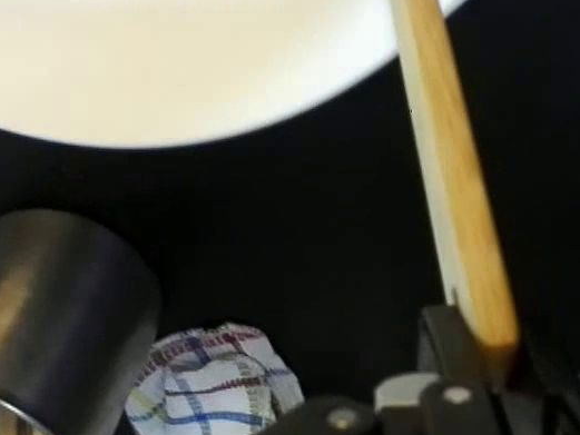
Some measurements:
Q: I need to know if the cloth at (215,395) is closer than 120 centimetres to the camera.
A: Yes
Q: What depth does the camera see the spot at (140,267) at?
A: 51.7 centimetres
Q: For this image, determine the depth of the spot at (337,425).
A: 11.5 centimetres
